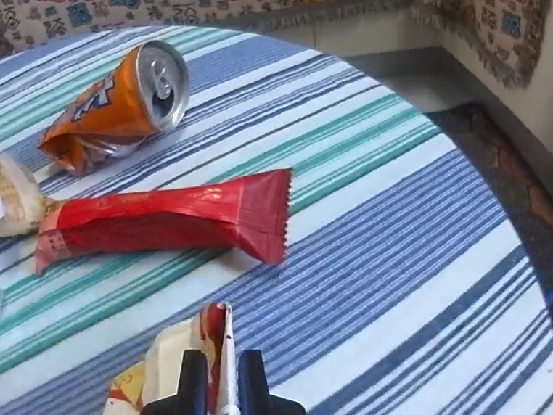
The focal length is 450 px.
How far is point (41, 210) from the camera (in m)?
0.226
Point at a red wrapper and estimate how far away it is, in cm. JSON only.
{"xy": [163, 220], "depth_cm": 18.3}
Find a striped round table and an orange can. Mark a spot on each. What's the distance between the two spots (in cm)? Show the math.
Striped round table: pixel (403, 205), depth ≈ 19.8 cm
Orange can: pixel (120, 104), depth ≈ 21.7 cm
Difference in the image plane ≈ 14.8 cm
Depth difference = 21.7 - 19.8 = 1.9 cm
Total distance = √(difference in the image plane² + depth difference²) = √(14.8² + 1.9²) = 14.9 cm
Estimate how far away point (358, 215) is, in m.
0.199
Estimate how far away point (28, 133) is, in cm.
29.9
